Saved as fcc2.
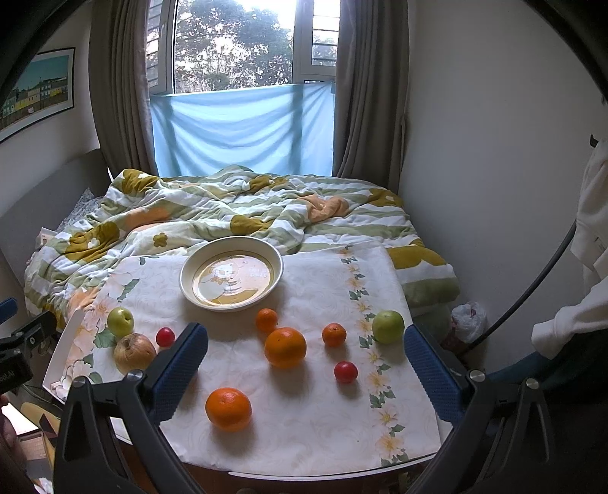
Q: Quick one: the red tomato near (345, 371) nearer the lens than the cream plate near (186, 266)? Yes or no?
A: yes
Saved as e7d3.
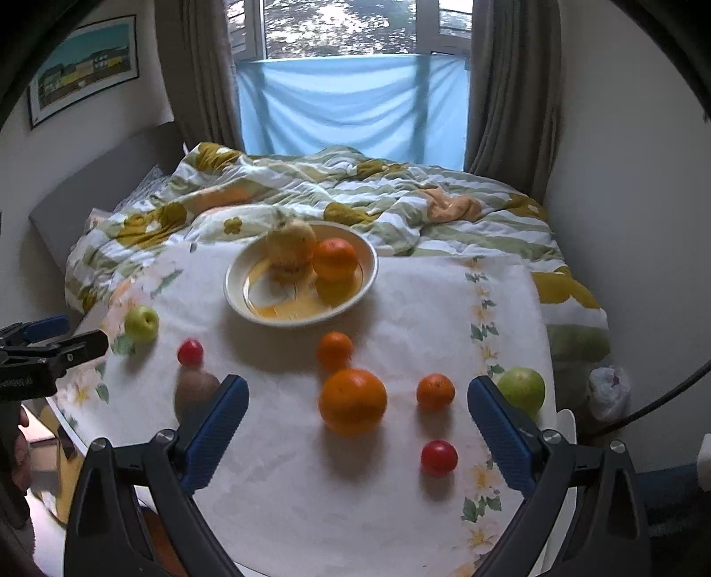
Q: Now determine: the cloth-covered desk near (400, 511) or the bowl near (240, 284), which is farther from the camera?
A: bowl
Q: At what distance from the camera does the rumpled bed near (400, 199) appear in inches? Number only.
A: 31.8
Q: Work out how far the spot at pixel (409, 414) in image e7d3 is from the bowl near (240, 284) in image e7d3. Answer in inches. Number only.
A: 10.5
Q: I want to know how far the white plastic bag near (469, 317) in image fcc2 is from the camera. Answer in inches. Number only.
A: 26.4
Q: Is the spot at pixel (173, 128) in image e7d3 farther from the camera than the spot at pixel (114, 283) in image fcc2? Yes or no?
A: yes
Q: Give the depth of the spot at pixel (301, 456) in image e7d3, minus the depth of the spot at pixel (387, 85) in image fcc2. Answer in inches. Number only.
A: -33.0
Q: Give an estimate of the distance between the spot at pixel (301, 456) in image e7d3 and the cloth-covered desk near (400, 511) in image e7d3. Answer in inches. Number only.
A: 3.9
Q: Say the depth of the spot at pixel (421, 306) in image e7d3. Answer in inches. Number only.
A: 13.0
